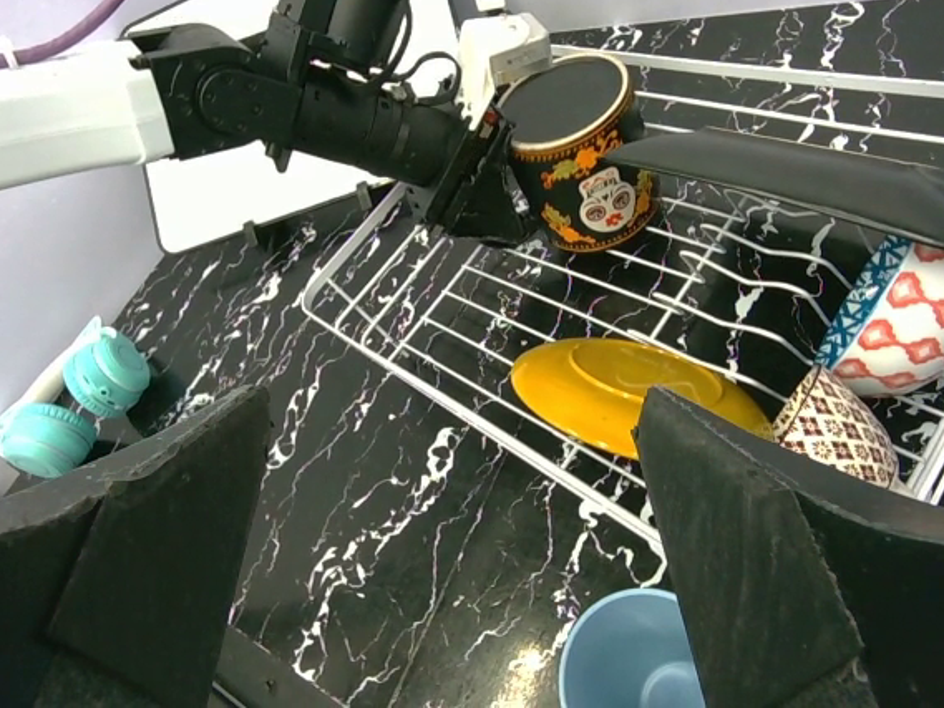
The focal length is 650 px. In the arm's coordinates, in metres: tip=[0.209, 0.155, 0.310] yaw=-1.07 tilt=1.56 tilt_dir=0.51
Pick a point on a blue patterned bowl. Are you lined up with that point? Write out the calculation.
Blue patterned bowl: at (913, 312)
Going straight down, the gripper lands at: (647, 622)
Error right in the picture ~ 0.149 m
Error up in the picture ~ 0.107 m
Picture right, in the arm's axes = (cos(yaw), sin(yaw)) = (cos(-1.07), sin(-1.07)) = (0.480, -0.877)
Picture up, in the arm's axes = (-sin(yaw), cos(yaw)) = (0.877, 0.480)
Move = error right * picture right + error up * picture up = 0.149 * (0.480, -0.877) + 0.107 * (0.877, 0.480) = (0.165, -0.079) m
New position = tip + move = (0.209, 0.155) + (0.165, -0.079) = (0.374, 0.076) m
Distance to move = sqrt(0.165**2 + (-0.079)**2) = 0.183 m
Lined up (within 0.02 m)? 0.183 >= 0.02, so no
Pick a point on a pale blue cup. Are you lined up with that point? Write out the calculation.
Pale blue cup: at (631, 664)
Going straight down, the gripper lands at: (647, 622)
Error right in the picture ~ -0.016 m
Error up in the picture ~ -0.011 m
Picture right, in the arm's axes = (cos(yaw), sin(yaw)) = (cos(-1.07), sin(-1.07)) = (0.480, -0.877)
Picture up, in the arm's axes = (-sin(yaw), cos(yaw)) = (0.877, 0.480)
Move = error right * picture right + error up * picture up = -0.016 * (0.480, -0.877) + (-0.011) * (0.877, 0.480) = (-0.017, 0.009) m
New position = tip + move = (0.209, 0.155) + (-0.017, 0.009) = (0.192, 0.164) m
Distance to move = sqrt((-0.017)**2 + 0.009**2) = 0.019 m
Lined up (within 0.02 m)? 0.019 < 0.02, so yes
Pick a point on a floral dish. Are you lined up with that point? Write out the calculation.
Floral dish: at (830, 428)
Going straight down, the gripper lands at: (647, 622)
Error right in the picture ~ 0.097 m
Error up in the picture ~ 0.059 m
Picture right, in the arm's axes = (cos(yaw), sin(yaw)) = (cos(-1.07), sin(-1.07)) = (0.480, -0.877)
Picture up, in the arm's axes = (-sin(yaw), cos(yaw)) = (0.877, 0.480)
Move = error right * picture right + error up * picture up = 0.097 * (0.480, -0.877) + 0.059 * (0.877, 0.480) = (0.098, -0.057) m
New position = tip + move = (0.209, 0.155) + (0.098, -0.057) = (0.307, 0.098) m
Distance to move = sqrt(0.098**2 + (-0.057)**2) = 0.113 m
Lined up (within 0.02 m)? 0.113 >= 0.02, so no
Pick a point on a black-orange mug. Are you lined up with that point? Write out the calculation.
Black-orange mug: at (581, 153)
Going straight down, the gripper lands at: (647, 622)
Error right in the picture ~ 0.019 m (measured in the arm's xy plane; from this camera angle, the point appears left of the landing spot)
Error up in the picture ~ 0.282 m
Picture right, in the arm's axes = (cos(yaw), sin(yaw)) = (cos(-1.07), sin(-1.07)) = (0.480, -0.877)
Picture up, in the arm's axes = (-sin(yaw), cos(yaw)) = (0.877, 0.480)
Move = error right * picture right + error up * picture up = 0.019 * (0.480, -0.877) + 0.282 * (0.877, 0.480) = (0.256, 0.119) m
New position = tip + move = (0.209, 0.155) + (0.256, 0.119) = (0.465, 0.274) m
Distance to move = sqrt(0.256**2 + 0.119**2) = 0.282 m
Lined up (within 0.02 m)? 0.282 >= 0.02, so no
